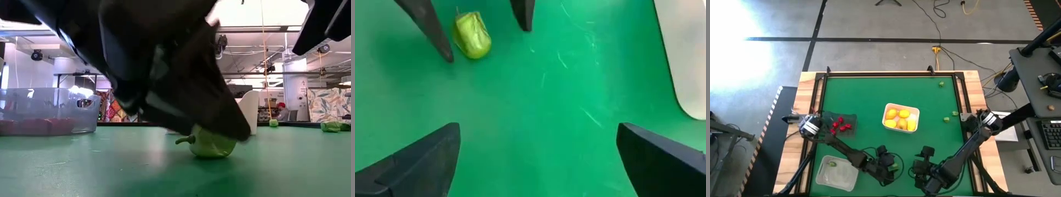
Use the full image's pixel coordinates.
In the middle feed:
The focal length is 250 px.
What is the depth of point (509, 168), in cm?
19.6
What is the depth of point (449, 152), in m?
0.092
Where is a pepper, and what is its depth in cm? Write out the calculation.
Location: (472, 35)
Edges: (468, 58), (476, 12)
Span in the image = sqrt((476 - 468)^2 + (58 - 12)^2) = 47 px
Actual span ≈ 3.7 cm
Depth = focal length * actual span / span in the image = 250 * 3.7 / 47 = 19.7 cm
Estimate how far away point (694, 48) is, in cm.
21.7
